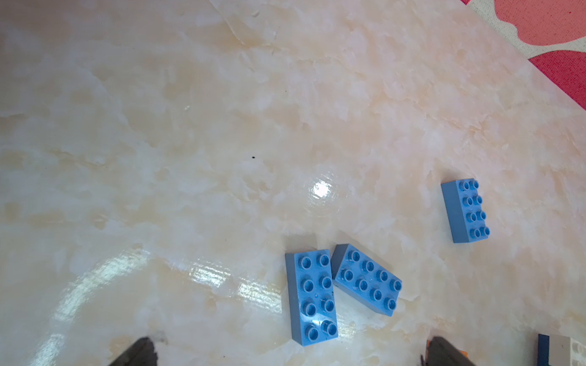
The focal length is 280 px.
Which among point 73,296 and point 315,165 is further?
point 315,165

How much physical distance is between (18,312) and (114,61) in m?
0.167

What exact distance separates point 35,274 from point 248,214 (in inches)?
5.41

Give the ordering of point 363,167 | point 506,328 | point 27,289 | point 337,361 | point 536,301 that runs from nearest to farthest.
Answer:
point 27,289, point 337,361, point 363,167, point 506,328, point 536,301

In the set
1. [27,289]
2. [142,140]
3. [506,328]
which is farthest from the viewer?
[506,328]

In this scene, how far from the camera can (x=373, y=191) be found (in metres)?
0.285

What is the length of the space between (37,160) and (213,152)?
11.2 centimetres

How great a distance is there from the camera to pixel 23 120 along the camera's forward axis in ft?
0.611

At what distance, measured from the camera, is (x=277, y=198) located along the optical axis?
24.4 cm

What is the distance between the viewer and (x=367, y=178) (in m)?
0.286

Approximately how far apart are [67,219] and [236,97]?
14.9 cm

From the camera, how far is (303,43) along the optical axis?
0.950ft

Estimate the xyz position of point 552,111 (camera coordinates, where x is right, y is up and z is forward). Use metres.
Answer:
(0.417, 0.107, 0.458)

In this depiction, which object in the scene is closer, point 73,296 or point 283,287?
point 73,296

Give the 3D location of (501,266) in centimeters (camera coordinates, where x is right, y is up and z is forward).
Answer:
(24.8, -9.4, 33.6)

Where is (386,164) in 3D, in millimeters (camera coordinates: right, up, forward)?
(99, 18, 300)

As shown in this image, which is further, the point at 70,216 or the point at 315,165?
the point at 315,165

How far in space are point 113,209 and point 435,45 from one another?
40.3 centimetres

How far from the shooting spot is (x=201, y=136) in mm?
229

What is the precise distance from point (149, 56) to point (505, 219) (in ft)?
1.399

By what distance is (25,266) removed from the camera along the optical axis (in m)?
0.171

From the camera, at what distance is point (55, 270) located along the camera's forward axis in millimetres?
176

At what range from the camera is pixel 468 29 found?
0.412m
